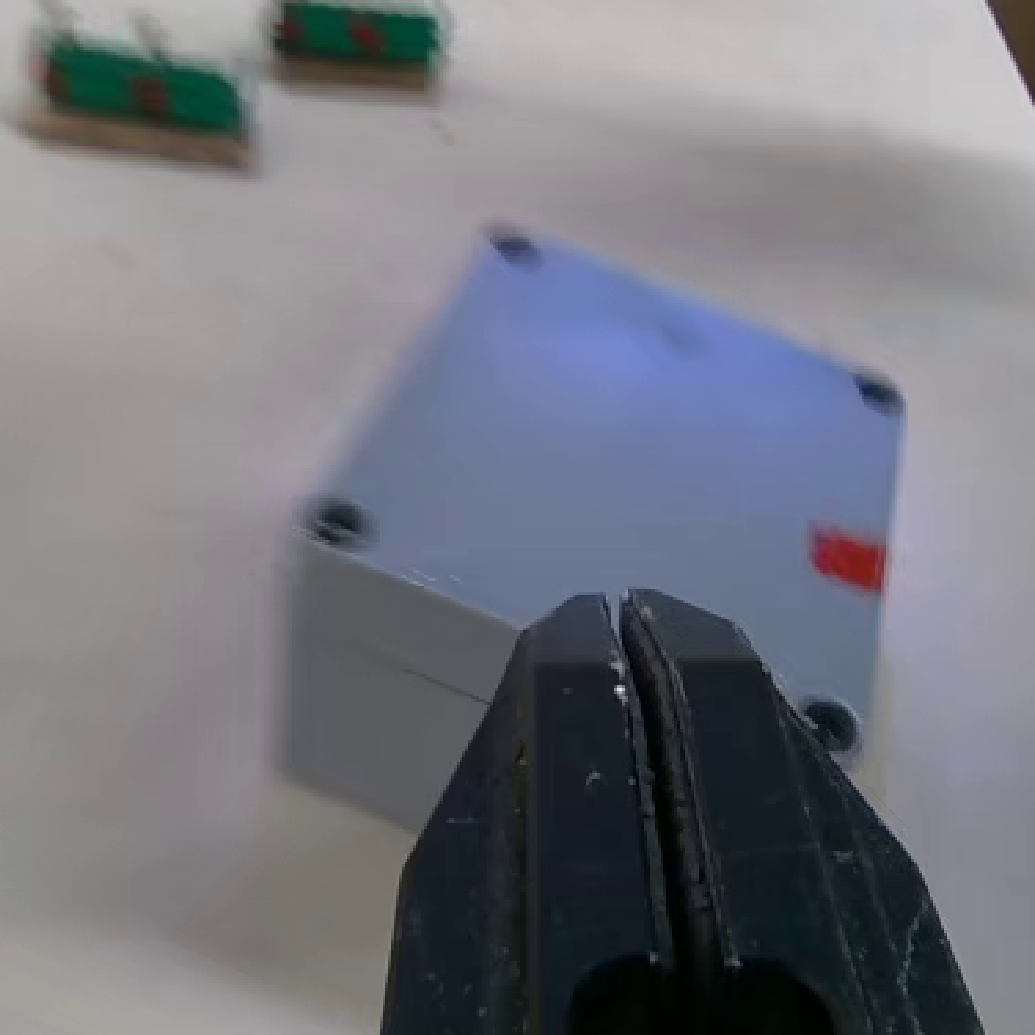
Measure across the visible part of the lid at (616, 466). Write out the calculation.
True size ≈ 7.2 cm
Edges: (400, 380), (883, 573)
Size in the image = √((883 − 400)² + (573 − 380)²) = 520 px
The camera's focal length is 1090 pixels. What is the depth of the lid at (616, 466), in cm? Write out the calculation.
Distance from the camera = focal length × true size ÷ size in the image = 1090 × 7.2 ÷ 520 = 15.1 cm
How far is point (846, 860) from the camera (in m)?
0.063
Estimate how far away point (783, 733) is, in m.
0.071
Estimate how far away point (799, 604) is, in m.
0.140
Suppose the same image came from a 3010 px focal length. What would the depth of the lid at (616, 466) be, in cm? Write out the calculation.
Distance from the camera = focal length × true size ÷ size in the image = 3010 × 7.2 ÷ 520 = 41.7 cm
